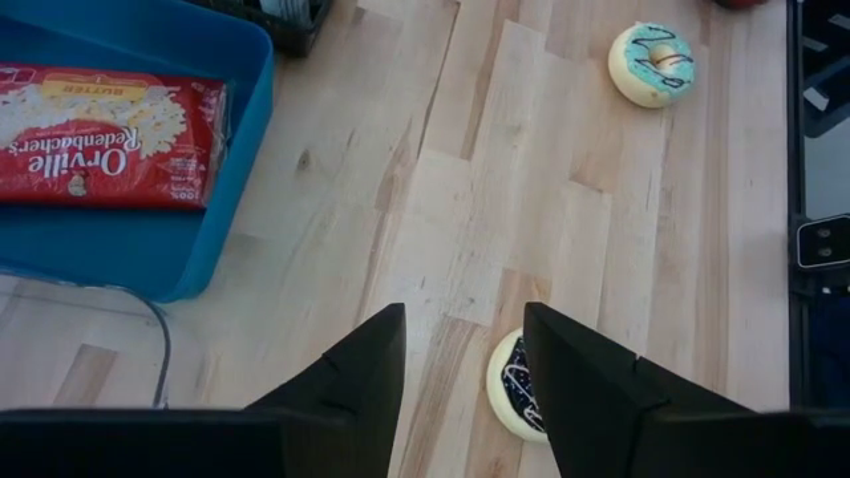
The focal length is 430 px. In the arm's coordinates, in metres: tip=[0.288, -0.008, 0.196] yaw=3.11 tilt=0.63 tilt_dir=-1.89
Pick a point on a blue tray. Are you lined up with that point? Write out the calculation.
Blue tray: pixel (149, 251)
Going straight down, the gripper lands at: (384, 341)
Error right in the image: about -0.163 m
Error up in the image: about 0.058 m
Image right, in the arm's axes = (cos(yaw), sin(yaw)) = (cos(3.11), sin(3.11)) = (-1.000, 0.032)
Image up, in the arm's axes = (-sin(yaw), cos(yaw)) = (-0.032, -1.000)
Move = error right * image right + error up * image up = -0.163 * (-1.000, 0.032) + 0.058 * (-0.032, -1.000) = (0.161, -0.063) m
Target = tip + move = (0.288, -0.008) + (0.161, -0.063) = (0.449, -0.071) m
Length of the move = sqrt(0.161^2 + (-0.063)^2) = 0.173 m
Lined up (within 0.02 m)? 0.173 >= 0.02, so no
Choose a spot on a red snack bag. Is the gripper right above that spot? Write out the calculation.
Red snack bag: pixel (113, 133)
Going straight down, the gripper lands at: (384, 341)
Error right in the image: about -0.184 m
Error up in the image: about 0.130 m
Image right, in the arm's axes = (cos(yaw), sin(yaw)) = (cos(3.11), sin(3.11)) = (-1.000, 0.032)
Image up, in the arm's axes = (-sin(yaw), cos(yaw)) = (-0.032, -1.000)
Move = error right * image right + error up * image up = -0.184 * (-1.000, 0.032) + 0.130 * (-0.032, -1.000) = (0.180, -0.136) m
Target = tip + move = (0.288, -0.008) + (0.180, -0.136) = (0.468, -0.144) m
Length of the move = sqrt(0.180^2 + (-0.136)^2) = 0.226 m
Lined up (within 0.02 m)? 0.226 >= 0.02, so no
